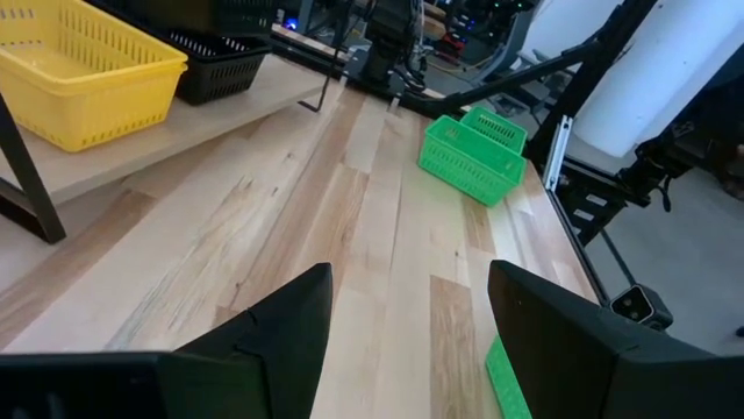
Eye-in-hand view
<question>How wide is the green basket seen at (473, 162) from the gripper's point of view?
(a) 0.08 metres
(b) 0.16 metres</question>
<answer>(b)</answer>
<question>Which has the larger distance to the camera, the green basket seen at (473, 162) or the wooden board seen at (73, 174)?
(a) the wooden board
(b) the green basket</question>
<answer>(b)</answer>
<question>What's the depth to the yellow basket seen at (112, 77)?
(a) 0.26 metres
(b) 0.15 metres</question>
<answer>(a)</answer>
